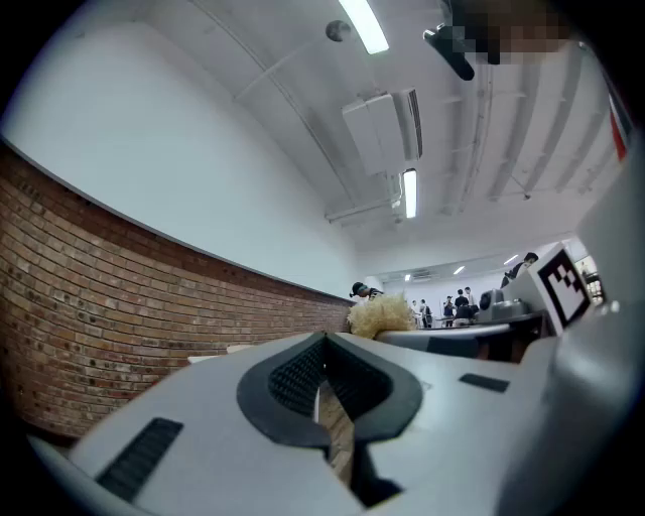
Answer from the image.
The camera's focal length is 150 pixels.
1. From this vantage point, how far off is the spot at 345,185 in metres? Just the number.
2.51
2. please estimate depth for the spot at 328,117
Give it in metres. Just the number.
1.56
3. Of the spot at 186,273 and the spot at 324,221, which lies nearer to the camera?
spot at 186,273
